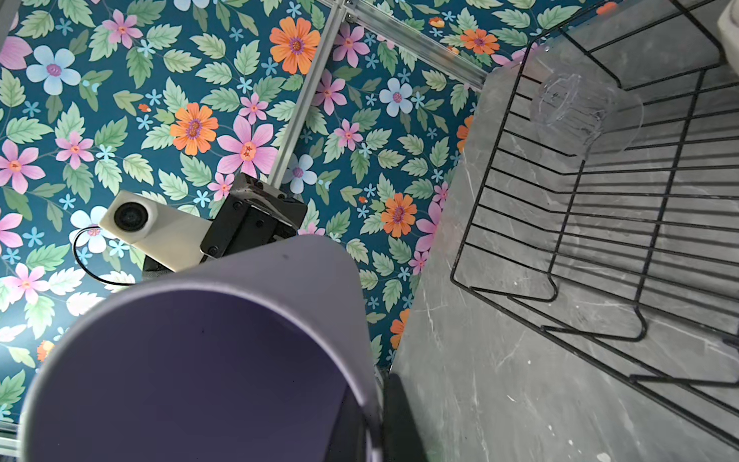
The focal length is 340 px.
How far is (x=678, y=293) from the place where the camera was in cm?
32.0

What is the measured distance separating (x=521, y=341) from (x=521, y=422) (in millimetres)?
90

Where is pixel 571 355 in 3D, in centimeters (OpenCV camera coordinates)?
(23.0, 13.0, 40.2)

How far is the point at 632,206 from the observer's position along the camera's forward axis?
37.9 cm

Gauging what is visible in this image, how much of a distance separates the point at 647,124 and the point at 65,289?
104.0cm

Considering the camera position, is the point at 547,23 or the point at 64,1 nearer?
the point at 547,23

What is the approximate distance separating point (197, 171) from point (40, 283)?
0.379 metres

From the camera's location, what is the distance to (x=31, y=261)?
689 mm

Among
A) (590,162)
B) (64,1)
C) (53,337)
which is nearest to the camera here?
(590,162)

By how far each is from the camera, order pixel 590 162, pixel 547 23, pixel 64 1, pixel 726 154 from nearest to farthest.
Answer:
pixel 726 154 → pixel 590 162 → pixel 547 23 → pixel 64 1

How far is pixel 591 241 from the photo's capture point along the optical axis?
0.416m

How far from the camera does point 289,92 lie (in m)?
0.746

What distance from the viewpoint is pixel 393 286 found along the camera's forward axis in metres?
0.872

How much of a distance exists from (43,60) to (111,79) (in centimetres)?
12.3

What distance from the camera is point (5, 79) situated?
24.97 inches

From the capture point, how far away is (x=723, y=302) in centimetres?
28.9

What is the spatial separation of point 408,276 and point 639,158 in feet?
1.852

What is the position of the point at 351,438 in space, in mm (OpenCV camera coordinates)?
(-4, 41, 75)

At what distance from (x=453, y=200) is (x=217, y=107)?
0.557 metres

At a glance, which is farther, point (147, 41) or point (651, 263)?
point (147, 41)

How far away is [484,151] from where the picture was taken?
2.271 feet

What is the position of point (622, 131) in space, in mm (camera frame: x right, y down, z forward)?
(314, -116, 415)
